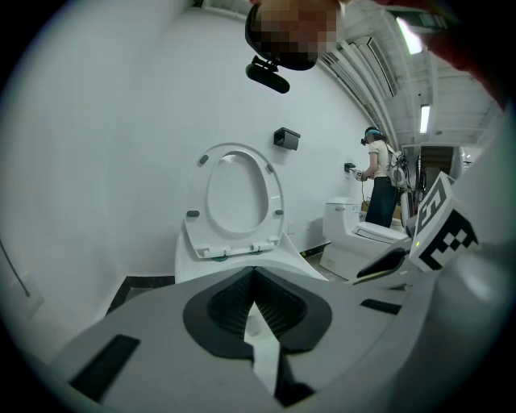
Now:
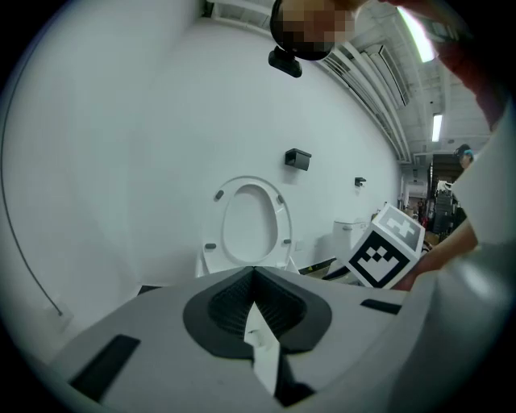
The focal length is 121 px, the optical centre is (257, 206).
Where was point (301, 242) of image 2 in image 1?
[293, 225]
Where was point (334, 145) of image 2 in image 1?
[323, 129]
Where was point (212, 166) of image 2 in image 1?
[198, 143]
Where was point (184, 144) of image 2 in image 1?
[169, 122]
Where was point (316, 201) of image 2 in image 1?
[306, 183]
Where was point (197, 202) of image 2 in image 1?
[182, 181]
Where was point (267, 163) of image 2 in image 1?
[255, 141]
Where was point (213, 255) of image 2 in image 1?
[196, 224]
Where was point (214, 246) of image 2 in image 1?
[197, 214]
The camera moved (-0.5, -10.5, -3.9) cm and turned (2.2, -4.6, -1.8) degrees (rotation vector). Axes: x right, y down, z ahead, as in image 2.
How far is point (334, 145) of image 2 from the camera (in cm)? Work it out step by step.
Same point in image 1: (323, 129)
Lens distortion: too large to triangulate
Depth by eye ≈ 108.8 cm
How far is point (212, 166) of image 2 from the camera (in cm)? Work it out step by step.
Same point in image 1: (198, 143)
Lens distortion: too large to triangulate
Depth by eye ≈ 69.0 cm
